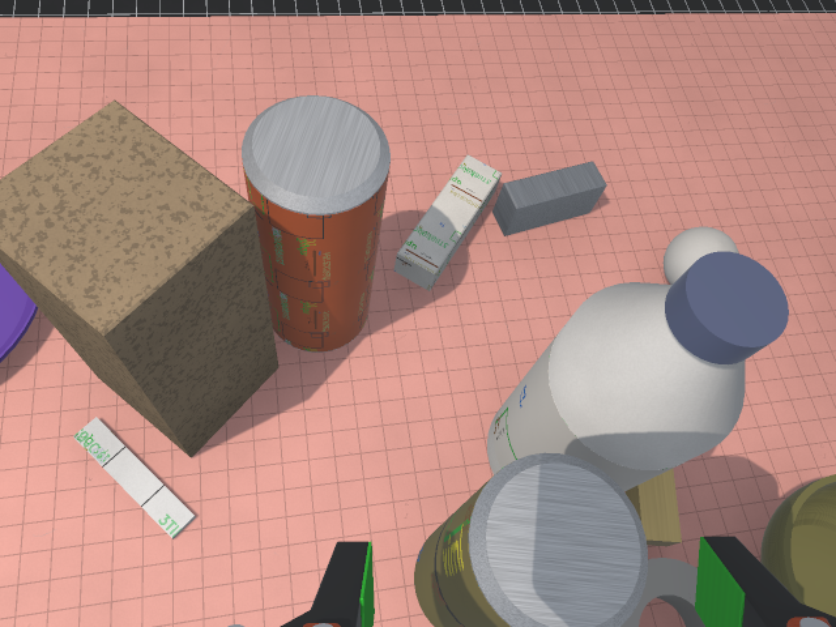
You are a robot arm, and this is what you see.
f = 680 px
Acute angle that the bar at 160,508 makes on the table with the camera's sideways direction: 41 deg
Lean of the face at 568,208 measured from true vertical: 0 deg
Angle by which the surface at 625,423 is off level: 60 deg
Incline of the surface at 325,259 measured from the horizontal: 90 deg
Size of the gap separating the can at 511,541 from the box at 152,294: 10.9 centimeters
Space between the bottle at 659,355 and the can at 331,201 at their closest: 8.1 centimeters
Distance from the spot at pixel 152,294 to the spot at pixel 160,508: 14.6 centimeters
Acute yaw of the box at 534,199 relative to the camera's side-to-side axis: 21 deg
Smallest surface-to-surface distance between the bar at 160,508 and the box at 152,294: 1.4 centimeters
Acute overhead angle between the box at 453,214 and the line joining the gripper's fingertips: 59 deg
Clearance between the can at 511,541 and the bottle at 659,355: 1.6 centimeters
